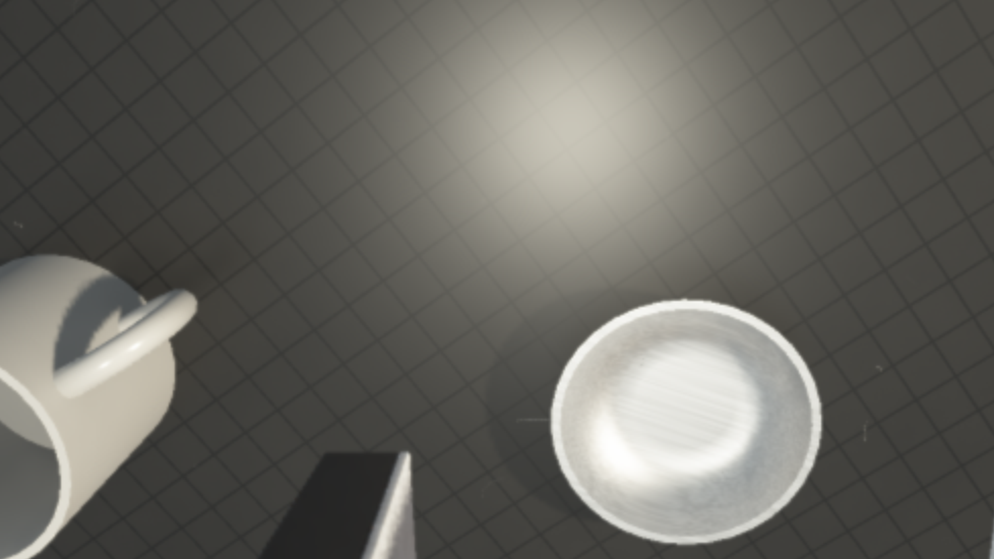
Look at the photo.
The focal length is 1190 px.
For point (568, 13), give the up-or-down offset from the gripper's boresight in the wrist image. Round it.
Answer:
Up 2 cm.
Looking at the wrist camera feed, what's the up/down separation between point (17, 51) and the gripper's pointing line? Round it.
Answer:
Up 1 cm.
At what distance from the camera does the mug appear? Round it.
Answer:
Roughly 37 cm.
